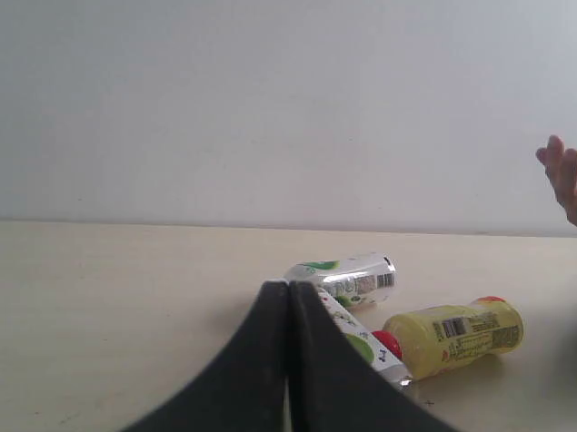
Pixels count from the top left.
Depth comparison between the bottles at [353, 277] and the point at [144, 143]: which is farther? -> The point at [144, 143] is deeper.
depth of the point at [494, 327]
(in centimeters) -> Around 49.1 cm.
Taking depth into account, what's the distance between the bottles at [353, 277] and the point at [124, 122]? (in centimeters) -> I get 38.6 cm.
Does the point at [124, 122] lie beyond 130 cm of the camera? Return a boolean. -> False
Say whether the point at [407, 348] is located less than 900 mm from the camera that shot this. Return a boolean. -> True
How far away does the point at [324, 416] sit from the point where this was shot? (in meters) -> Estimated at 0.063 m.
